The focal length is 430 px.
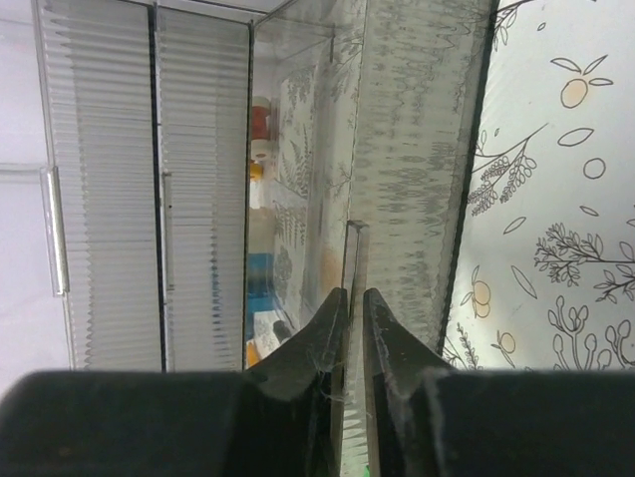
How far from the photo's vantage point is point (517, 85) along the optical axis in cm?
13.4

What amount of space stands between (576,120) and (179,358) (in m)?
0.259

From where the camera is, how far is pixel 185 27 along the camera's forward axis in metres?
0.234

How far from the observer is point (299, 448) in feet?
0.216

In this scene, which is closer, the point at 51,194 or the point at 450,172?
the point at 450,172

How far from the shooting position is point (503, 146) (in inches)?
5.51

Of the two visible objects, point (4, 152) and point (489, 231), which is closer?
point (489, 231)

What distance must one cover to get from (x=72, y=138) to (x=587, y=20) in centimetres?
23.2

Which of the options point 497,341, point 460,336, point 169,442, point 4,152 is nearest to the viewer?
point 169,442

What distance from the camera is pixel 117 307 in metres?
0.262

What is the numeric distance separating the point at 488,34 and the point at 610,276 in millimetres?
95

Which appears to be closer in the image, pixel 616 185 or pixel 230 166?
pixel 616 185

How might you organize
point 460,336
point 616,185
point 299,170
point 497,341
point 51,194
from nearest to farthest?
point 616,185 → point 497,341 → point 460,336 → point 51,194 → point 299,170

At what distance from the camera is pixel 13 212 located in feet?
2.656

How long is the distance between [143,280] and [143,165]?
68 millimetres

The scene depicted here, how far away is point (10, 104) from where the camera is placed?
0.522 m

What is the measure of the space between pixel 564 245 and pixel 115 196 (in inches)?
8.77

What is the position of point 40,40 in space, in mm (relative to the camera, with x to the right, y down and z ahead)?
(-131, -94, 217)

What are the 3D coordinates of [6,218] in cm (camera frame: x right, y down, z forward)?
(-54.3, -3.6, 80.5)

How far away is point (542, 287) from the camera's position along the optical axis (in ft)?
0.412

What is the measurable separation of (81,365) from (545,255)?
0.260m

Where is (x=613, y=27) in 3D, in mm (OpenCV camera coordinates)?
(75, -54, 102)

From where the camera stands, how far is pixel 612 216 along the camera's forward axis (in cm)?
10.4
